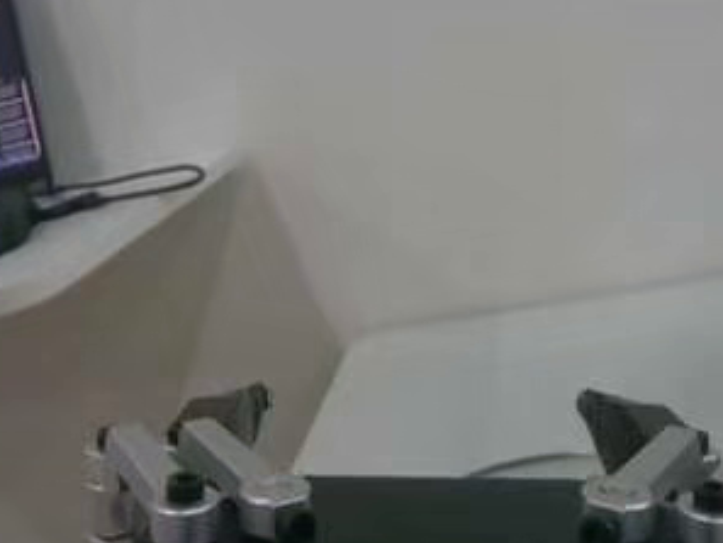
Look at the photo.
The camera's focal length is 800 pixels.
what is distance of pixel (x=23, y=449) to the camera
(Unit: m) Approx. 0.932 meters
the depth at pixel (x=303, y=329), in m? Approx. 0.811 meters
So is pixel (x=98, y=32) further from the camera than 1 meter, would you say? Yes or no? No
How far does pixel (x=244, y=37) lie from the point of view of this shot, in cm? Approx. 72.6 centimeters
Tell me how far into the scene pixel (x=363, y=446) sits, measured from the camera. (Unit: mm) Approx. 601 millimeters
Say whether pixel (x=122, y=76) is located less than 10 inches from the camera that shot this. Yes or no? No
